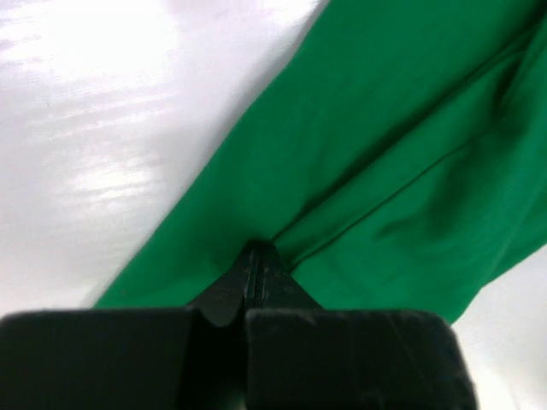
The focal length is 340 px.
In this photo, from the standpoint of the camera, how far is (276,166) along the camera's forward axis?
122mm

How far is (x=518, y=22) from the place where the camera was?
11.1 centimetres

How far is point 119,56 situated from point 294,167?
6.7 cm

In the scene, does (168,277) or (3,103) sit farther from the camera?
(168,277)

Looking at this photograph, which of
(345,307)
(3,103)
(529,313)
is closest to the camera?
(3,103)

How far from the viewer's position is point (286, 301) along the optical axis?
0.082 m

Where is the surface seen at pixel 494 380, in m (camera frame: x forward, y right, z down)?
(0.260, 0.172, 0.134)

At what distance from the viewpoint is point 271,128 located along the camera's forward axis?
0.116m

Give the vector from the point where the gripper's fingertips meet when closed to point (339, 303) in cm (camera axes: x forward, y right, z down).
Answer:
(1.7, 3.8, 3.0)

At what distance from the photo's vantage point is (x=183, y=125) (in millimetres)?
116

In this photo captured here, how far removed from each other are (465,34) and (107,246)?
6.00 inches

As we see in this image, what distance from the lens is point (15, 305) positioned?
0.465 ft

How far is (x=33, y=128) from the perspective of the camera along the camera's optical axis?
0.107m

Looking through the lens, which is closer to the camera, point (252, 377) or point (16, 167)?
point (252, 377)

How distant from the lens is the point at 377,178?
5.20 inches

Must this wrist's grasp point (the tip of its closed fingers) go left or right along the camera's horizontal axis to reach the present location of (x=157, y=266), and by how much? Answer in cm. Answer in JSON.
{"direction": "left", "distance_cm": 4.3}

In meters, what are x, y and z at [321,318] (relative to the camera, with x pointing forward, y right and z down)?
(0.034, 0.005, 0.011)

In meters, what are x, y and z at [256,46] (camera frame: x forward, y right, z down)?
(0.107, -0.006, -0.052)

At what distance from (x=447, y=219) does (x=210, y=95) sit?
11.0 centimetres

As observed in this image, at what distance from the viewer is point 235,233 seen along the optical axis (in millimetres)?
135

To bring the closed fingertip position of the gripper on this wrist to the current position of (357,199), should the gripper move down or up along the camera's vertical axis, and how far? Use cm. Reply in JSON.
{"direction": "up", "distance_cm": 2.0}

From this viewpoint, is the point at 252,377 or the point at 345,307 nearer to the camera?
the point at 252,377

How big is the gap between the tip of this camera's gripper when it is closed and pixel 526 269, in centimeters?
16.0

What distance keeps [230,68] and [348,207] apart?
7.0cm

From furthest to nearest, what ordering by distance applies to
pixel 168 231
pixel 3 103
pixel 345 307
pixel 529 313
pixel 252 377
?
pixel 529 313 > pixel 345 307 > pixel 168 231 > pixel 3 103 > pixel 252 377

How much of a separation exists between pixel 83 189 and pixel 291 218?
7.9 cm

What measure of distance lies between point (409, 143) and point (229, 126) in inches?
2.68
